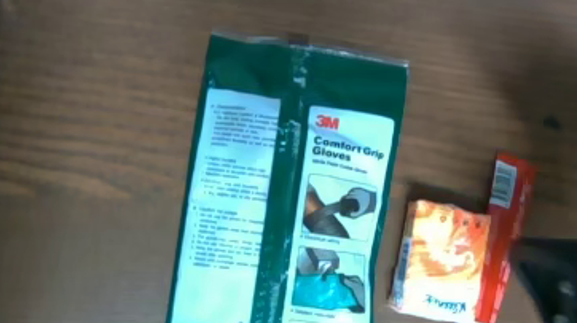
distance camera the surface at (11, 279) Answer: 32.8 cm
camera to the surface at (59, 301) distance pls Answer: 32.8 cm
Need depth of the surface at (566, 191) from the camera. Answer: 37.4 cm
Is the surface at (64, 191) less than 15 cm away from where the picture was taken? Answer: nope
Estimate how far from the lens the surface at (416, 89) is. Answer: 37.5 cm
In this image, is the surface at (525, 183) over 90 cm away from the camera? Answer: nope
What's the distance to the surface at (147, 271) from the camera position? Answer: 33.6 cm
